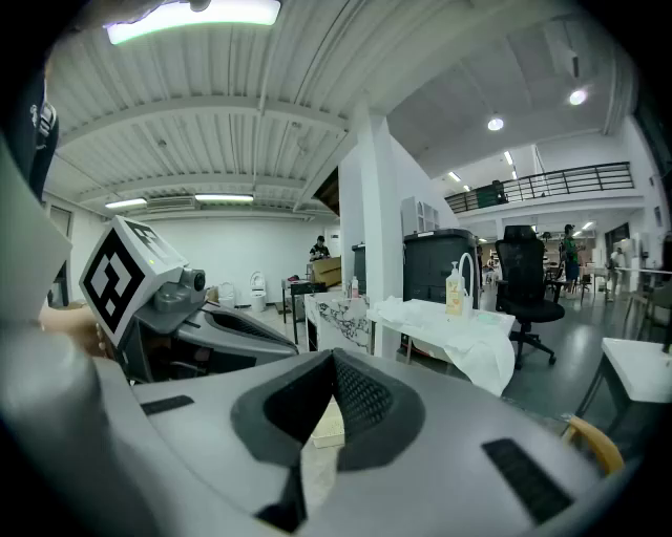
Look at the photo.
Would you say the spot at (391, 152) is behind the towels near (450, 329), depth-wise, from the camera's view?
Yes

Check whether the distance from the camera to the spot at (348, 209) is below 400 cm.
Yes

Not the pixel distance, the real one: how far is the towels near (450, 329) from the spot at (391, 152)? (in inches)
60 in

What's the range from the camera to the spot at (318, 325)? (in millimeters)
1191 mm

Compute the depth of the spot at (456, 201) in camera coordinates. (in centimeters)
501 cm

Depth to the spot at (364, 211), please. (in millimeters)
1324 mm

